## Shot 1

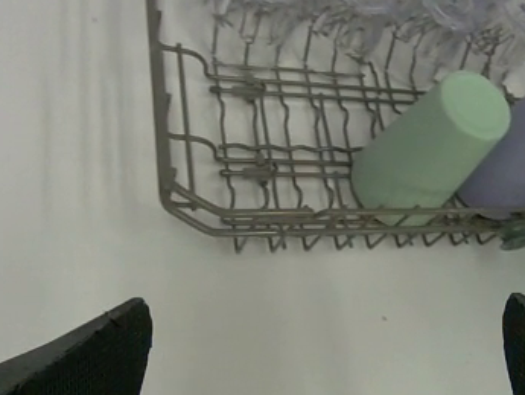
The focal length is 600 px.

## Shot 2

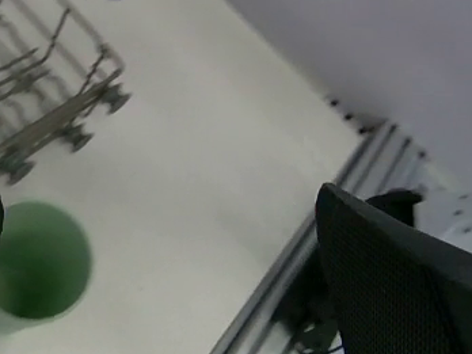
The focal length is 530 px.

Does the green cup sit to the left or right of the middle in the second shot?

left

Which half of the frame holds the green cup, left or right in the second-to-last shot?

right

